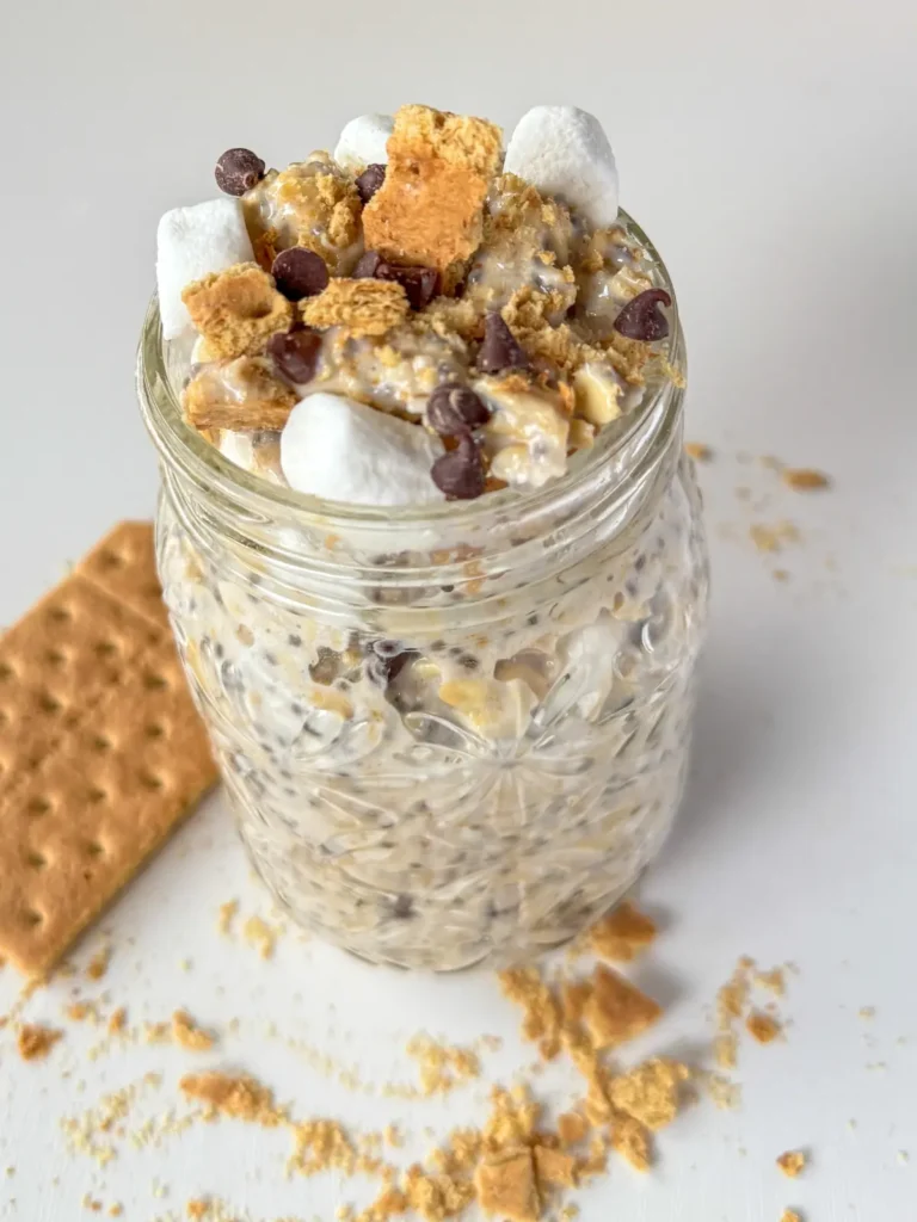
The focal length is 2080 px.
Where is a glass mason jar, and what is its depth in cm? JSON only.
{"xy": [444, 680], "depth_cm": 29.0}
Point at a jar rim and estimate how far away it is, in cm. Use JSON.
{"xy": [377, 517], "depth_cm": 26.2}
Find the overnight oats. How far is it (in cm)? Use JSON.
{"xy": [431, 528], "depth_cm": 26.3}
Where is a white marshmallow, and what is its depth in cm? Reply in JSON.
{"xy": [357, 454], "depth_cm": 25.5}
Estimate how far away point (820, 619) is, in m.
0.388
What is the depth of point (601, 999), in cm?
34.1
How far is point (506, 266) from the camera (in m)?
0.274
